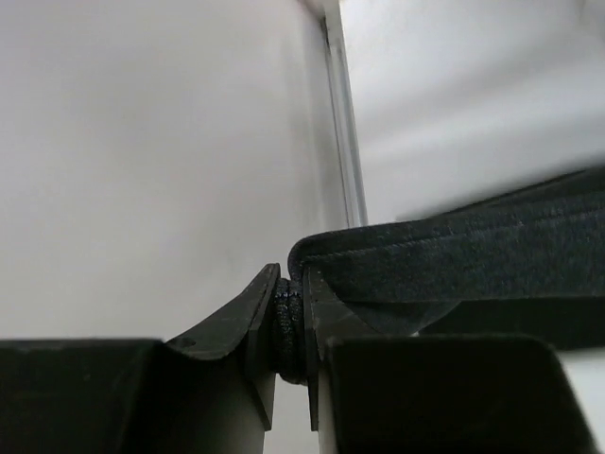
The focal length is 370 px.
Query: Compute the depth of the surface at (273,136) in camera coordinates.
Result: Its depth is about 0.407 meters.
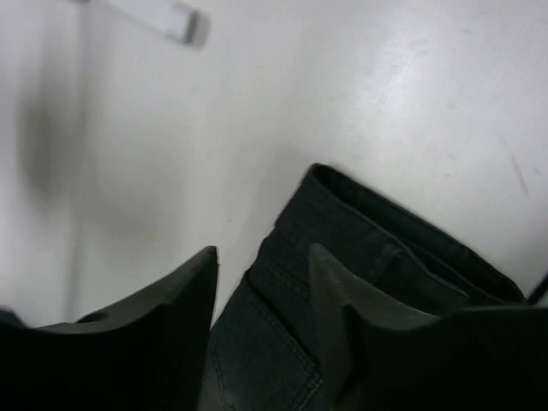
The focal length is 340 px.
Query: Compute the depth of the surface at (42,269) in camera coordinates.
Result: Its depth is about 0.543 meters.
